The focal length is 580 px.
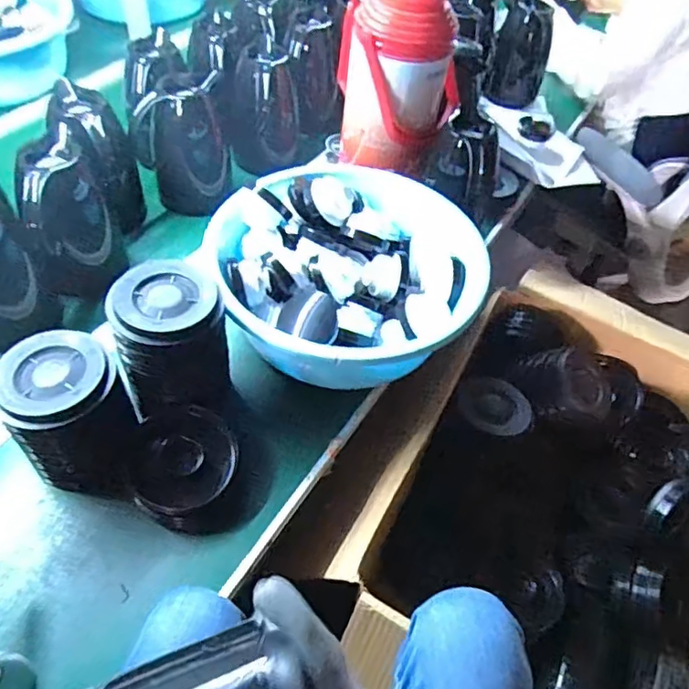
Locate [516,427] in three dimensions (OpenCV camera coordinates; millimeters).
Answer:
(250, 120, 850)

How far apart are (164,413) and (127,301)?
0.467 feet

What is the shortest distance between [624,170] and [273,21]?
2.670ft

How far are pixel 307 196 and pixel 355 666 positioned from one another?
59.1cm

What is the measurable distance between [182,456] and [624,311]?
799 millimetres

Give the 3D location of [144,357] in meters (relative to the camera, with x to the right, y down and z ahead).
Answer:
(-0.232, 0.015, 0.681)

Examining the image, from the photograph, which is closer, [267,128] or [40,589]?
[40,589]

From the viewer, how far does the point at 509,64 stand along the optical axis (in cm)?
132.1

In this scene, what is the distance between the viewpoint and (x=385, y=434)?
0.849m

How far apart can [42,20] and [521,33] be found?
1.049m

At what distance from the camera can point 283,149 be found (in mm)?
1085

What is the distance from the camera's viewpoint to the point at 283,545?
0.788m

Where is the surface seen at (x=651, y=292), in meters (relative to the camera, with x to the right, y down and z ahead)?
(0.768, -0.129, 1.461)

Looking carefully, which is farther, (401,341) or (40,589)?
(401,341)

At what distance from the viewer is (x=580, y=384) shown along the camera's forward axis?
2.946 ft

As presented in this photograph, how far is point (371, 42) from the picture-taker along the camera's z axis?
33.46 inches

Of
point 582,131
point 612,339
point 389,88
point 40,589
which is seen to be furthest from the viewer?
point 582,131

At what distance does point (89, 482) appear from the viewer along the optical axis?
26.14 inches

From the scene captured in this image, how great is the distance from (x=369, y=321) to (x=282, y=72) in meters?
0.508

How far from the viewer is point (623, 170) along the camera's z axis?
1.302 meters

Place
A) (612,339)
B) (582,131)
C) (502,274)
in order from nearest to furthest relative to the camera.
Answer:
(612,339) < (582,131) < (502,274)

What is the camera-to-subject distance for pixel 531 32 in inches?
49.82

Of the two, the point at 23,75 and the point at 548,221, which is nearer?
the point at 23,75
